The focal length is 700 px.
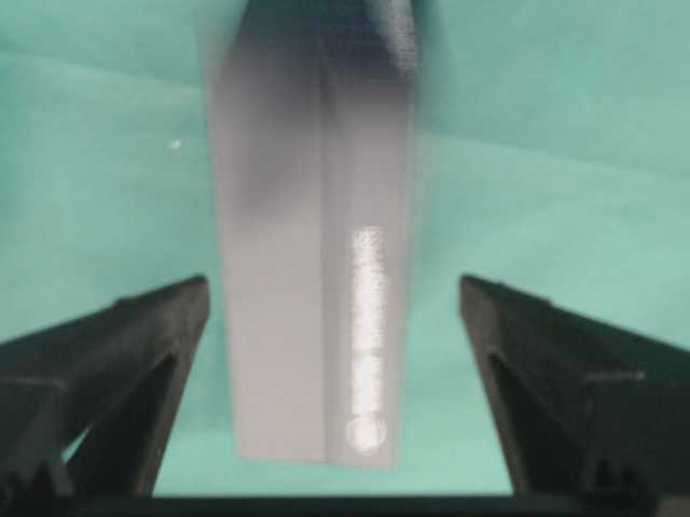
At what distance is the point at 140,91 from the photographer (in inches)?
10.48

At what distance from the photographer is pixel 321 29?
0.164 meters

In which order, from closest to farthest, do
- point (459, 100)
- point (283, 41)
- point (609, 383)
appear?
point (609, 383) < point (283, 41) < point (459, 100)

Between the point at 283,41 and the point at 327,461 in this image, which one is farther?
the point at 327,461

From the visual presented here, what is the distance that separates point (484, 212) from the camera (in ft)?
0.913

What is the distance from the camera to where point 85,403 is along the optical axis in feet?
0.322

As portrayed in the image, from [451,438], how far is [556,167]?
0.137m

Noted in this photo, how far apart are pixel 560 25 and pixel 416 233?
0.093 meters

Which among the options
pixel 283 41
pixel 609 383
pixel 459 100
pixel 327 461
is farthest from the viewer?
pixel 459 100

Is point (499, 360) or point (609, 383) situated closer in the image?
point (609, 383)

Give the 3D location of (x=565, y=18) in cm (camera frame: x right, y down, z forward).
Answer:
(7.8, -8.6, 24.4)

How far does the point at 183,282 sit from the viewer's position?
143 mm

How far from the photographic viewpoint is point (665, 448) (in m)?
0.079

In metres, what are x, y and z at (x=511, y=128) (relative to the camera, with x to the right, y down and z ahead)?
(0.064, -0.052, 0.262)

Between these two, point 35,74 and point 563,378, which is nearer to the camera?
point 563,378

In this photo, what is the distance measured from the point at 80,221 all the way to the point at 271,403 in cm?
13.2

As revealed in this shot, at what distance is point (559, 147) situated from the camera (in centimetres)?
26.4

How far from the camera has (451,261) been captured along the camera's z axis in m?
0.288

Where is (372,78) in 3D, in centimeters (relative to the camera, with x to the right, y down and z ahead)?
(0.8, -4.5, 16.8)

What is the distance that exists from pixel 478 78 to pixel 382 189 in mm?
97

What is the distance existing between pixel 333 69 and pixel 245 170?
3.5 centimetres

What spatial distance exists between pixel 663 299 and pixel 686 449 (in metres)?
0.231

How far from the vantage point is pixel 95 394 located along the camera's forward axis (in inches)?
3.99
